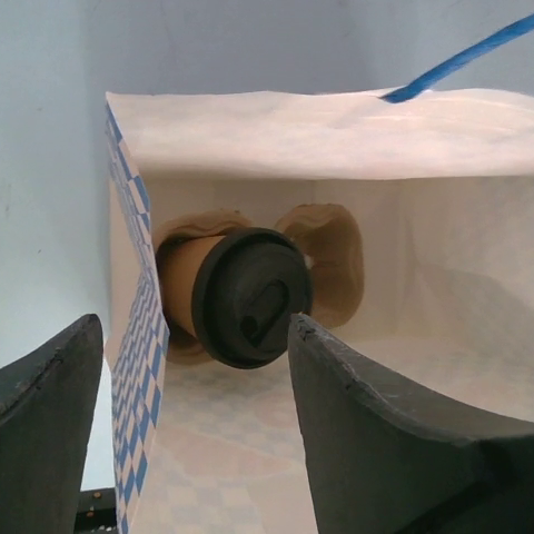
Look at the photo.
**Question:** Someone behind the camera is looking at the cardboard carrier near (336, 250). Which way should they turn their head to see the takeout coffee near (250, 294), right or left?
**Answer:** left

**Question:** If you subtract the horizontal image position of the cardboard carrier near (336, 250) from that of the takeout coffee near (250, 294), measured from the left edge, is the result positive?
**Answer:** no

